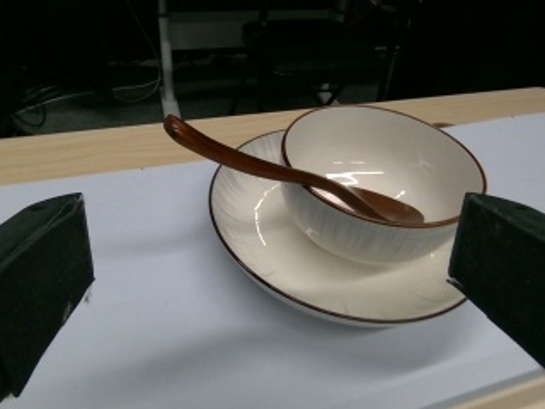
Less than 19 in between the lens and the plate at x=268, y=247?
yes

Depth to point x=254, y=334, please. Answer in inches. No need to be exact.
8 in

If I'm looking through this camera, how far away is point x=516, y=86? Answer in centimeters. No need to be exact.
123 cm

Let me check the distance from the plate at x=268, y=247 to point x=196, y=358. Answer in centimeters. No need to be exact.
8 cm

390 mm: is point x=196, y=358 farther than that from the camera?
no

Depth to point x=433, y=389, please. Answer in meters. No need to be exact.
0.20 m

